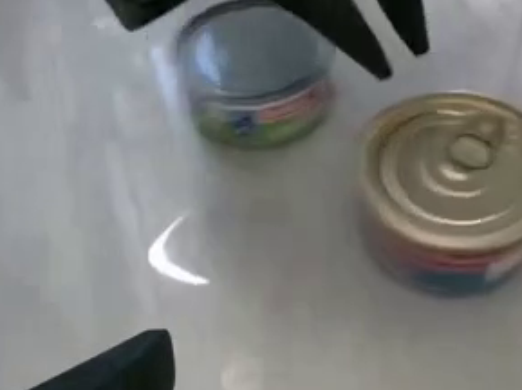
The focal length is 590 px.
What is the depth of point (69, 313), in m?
0.266
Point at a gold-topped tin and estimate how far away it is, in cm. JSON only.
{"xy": [463, 183], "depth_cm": 24.4}
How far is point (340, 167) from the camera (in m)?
0.309
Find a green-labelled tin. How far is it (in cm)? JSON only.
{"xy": [251, 73], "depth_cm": 30.0}
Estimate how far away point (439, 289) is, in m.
0.267
